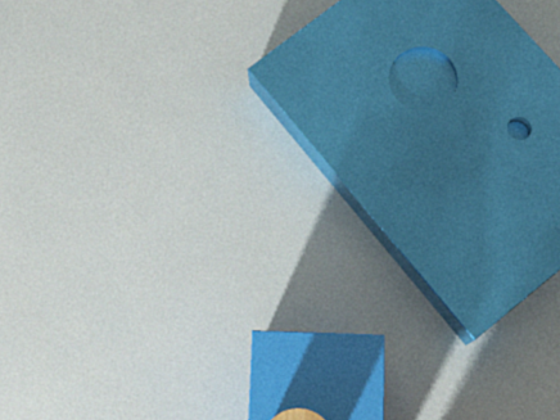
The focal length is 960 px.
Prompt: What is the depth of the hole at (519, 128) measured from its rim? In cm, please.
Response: 0.7 centimeters.

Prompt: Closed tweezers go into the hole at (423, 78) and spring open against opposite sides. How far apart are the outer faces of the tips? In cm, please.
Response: 3.3 centimeters.

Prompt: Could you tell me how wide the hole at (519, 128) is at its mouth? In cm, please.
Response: 1.2 centimeters.

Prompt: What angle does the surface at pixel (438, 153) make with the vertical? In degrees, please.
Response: 90°.

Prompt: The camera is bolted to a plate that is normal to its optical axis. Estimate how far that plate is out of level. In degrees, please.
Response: 13°.

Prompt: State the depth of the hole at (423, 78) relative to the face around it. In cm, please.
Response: 0.4 centimeters.

